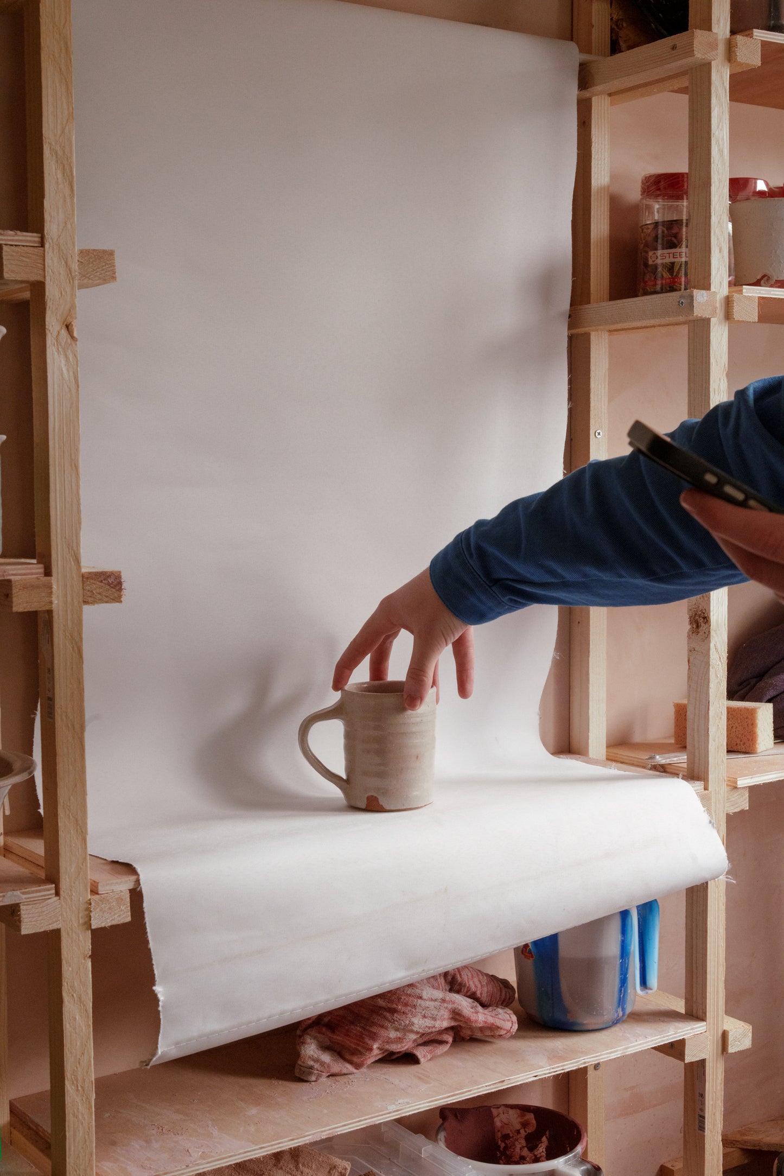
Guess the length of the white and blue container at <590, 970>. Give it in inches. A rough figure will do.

That's around 6 in.

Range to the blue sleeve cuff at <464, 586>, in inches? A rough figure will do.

Looks like 63 in.

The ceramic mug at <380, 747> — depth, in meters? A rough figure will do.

I'd estimate 1.64 m.

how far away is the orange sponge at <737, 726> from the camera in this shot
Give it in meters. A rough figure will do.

Somewhere near 1.95 m.

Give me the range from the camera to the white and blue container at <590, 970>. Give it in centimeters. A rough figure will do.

The camera is 178 cm from the white and blue container at <590, 970>.

